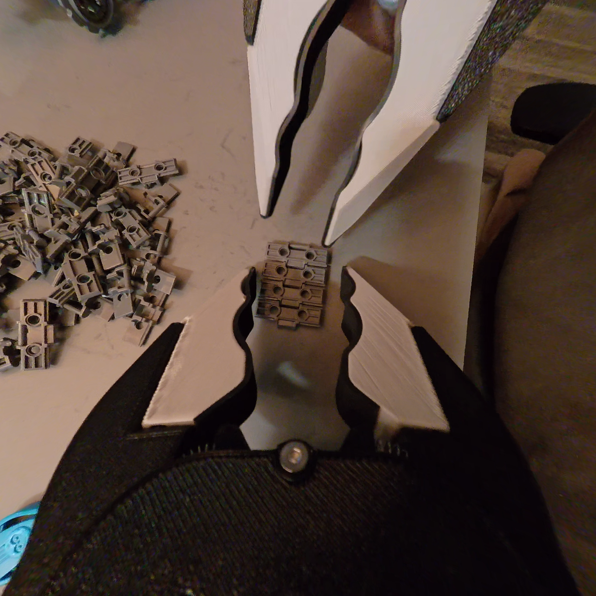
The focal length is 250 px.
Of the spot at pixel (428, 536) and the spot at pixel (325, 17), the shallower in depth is the spot at pixel (428, 536).
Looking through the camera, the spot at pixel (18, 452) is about 5.1 inches away.
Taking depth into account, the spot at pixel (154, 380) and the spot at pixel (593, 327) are 7.4 inches apart.
